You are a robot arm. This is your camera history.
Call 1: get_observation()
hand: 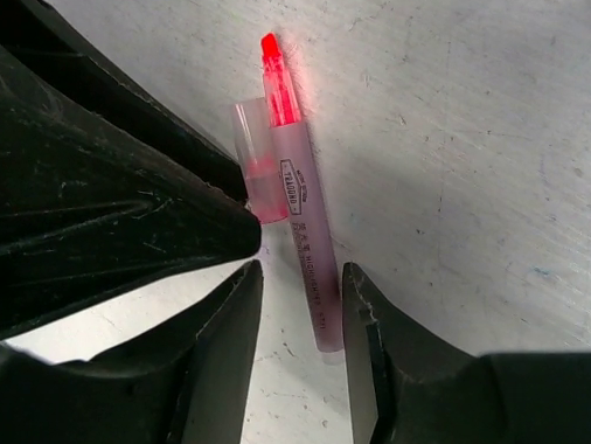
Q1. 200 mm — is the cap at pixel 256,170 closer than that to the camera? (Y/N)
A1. Y

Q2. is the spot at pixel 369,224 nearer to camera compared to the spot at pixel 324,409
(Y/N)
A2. Y

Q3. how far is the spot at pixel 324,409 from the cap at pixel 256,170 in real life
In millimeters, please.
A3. 97 mm

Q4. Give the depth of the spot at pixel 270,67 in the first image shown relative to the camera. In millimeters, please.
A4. 134 mm

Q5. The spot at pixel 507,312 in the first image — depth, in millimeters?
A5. 125 mm

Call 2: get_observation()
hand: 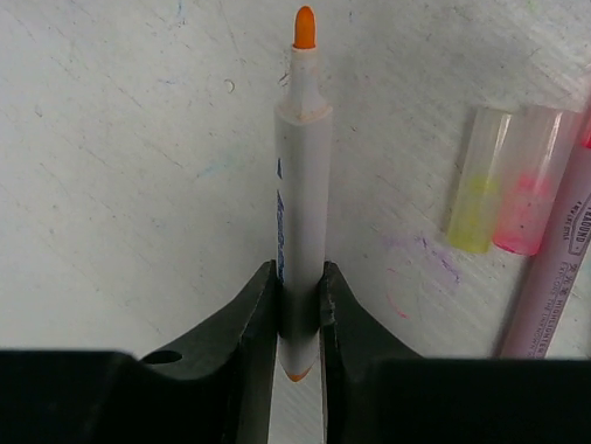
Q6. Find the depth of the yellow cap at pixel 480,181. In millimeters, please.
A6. 123 mm

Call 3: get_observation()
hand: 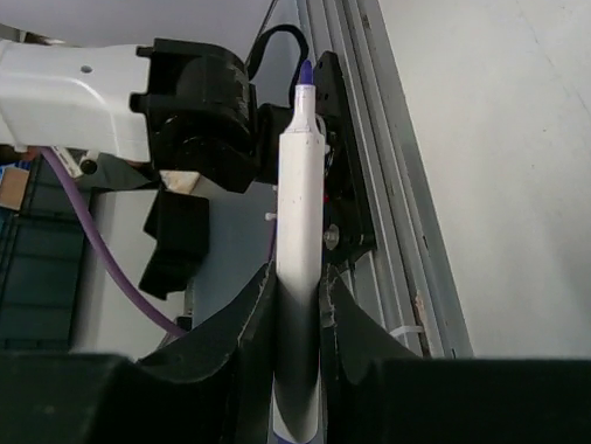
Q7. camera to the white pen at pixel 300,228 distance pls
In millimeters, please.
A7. 128 mm

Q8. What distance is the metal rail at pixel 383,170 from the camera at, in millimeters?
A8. 326 mm

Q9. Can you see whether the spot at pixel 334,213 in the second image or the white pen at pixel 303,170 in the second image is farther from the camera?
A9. The spot at pixel 334,213 in the second image

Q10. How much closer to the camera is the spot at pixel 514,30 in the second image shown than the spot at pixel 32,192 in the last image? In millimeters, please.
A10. 2158 mm

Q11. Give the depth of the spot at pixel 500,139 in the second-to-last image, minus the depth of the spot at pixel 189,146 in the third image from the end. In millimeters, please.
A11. -25 mm

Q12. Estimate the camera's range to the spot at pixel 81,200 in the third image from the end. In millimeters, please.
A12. 110 mm

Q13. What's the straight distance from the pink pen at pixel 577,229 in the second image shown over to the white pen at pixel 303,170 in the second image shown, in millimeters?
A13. 73 mm

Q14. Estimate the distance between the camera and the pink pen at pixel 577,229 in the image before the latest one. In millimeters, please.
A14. 114 mm

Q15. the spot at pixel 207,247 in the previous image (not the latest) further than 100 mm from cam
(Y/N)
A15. Y

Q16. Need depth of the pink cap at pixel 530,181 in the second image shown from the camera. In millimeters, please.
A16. 116 mm

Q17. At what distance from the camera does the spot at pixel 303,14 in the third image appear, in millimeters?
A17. 499 mm

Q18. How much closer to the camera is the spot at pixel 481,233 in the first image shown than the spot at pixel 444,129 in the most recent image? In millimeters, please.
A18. 137 mm

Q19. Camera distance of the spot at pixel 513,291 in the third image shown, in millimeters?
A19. 200 mm

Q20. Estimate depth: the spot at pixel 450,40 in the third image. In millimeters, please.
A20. 265 mm

